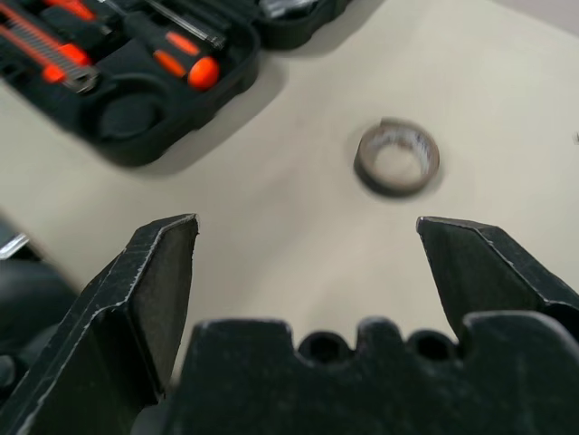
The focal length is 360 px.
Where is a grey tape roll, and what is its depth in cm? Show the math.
Position in the image: (393, 131)
Opposite edges: (369, 130), (424, 186)
Size in the image = √((424 - 369)² + (186 - 130)²) = 78 px
Real size ≈ 5.1 cm
Distance from the camera = focal length × real size / size in the image = 360 × 5.1 / 78 = 23.5 cm
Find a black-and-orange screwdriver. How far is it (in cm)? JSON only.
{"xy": [174, 50], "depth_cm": 24.9}
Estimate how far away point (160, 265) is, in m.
0.071
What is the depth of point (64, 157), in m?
0.225
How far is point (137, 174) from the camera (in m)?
0.222
